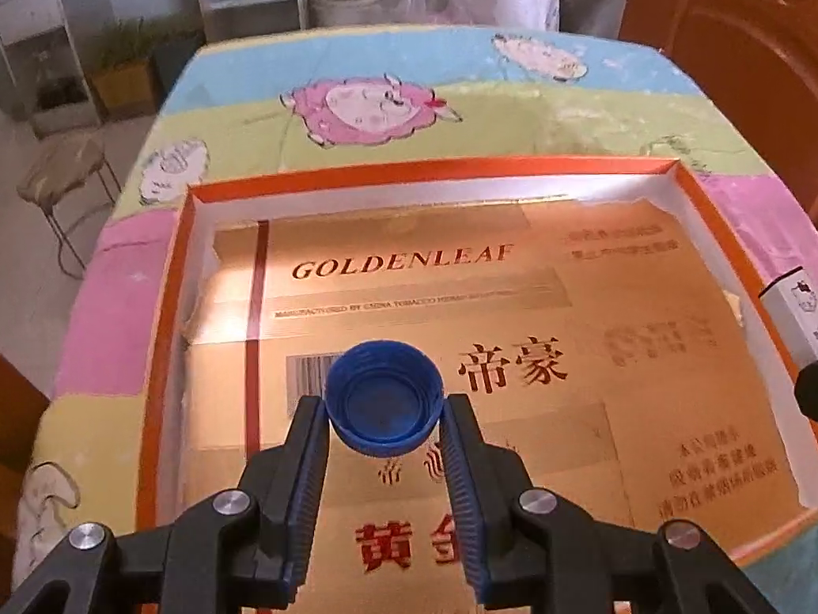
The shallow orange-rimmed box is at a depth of 0.270 metres.
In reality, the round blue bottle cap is 0.030 metres wide.
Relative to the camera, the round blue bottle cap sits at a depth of 0.126 metres.
